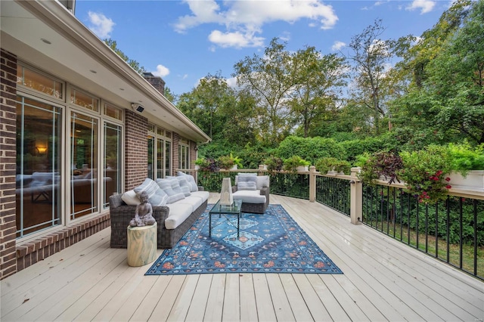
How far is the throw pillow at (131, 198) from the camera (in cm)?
296.7
